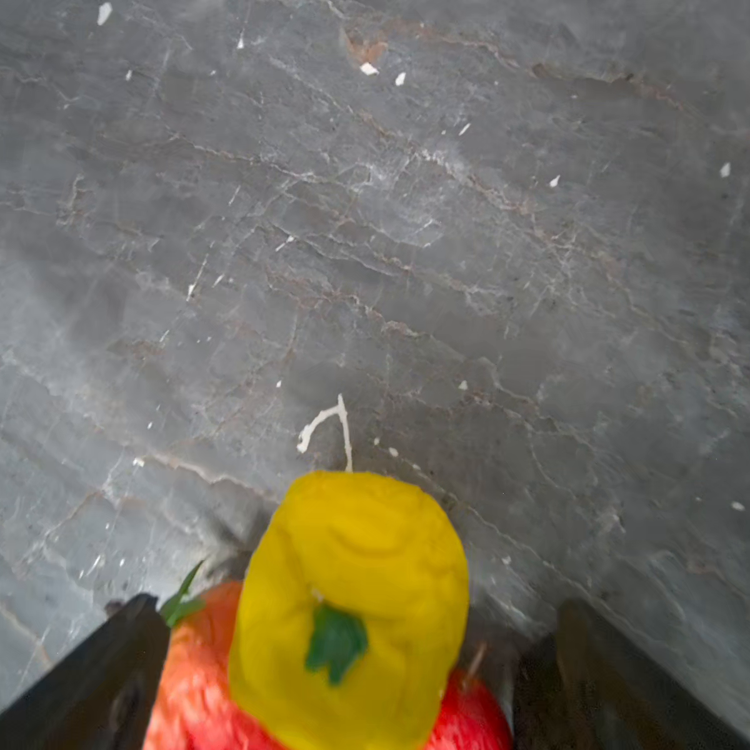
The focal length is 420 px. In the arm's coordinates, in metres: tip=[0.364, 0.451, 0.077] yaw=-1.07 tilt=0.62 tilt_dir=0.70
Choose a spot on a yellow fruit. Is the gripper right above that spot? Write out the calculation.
Yellow fruit: pixel (350, 603)
Where the gripper would land: (365, 607)
Error right in the image ~ -0.003 m
Error up in the image ~ 0.001 m
Image right, in the arm's axes = (cos(yaw), sin(yaw)) = (cos(-1.07), sin(-1.07)) = (0.480, -0.877)
Image up, in the arm's axes = (-sin(yaw), cos(yaw)) = (0.877, 0.480)
Move = error right * image right + error up * image up = -0.003 * (0.480, -0.877) + 0.001 * (0.877, 0.480) = (-0.001, 0.003) m
New position = tip + move = (0.364, 0.451) + (-0.001, 0.003) = (0.363, 0.454) m
Distance to move = sqrt((-0.001)**2 + 0.003**2) = 0.003 m
Lined up (within 0.02 m)? 0.003 < 0.02, so yes
